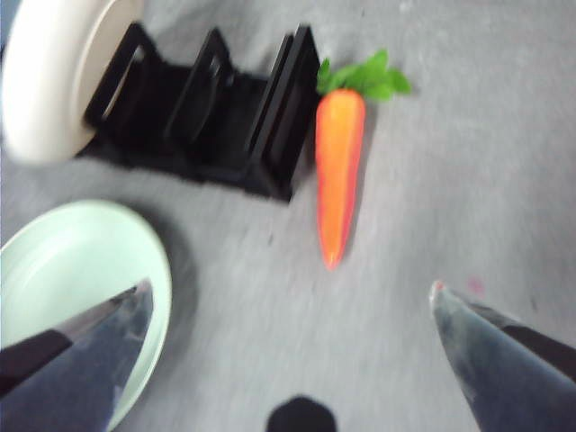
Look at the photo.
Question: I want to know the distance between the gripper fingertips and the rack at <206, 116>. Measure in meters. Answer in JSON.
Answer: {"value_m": 0.268}

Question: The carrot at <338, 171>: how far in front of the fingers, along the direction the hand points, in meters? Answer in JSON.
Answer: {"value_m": 0.192}

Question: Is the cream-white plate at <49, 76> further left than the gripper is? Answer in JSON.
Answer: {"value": true}

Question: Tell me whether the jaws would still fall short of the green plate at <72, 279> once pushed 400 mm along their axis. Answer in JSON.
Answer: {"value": false}

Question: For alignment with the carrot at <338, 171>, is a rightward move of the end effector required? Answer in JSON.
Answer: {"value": true}

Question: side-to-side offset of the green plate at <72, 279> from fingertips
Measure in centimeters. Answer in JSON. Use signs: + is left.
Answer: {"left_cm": 20.0}

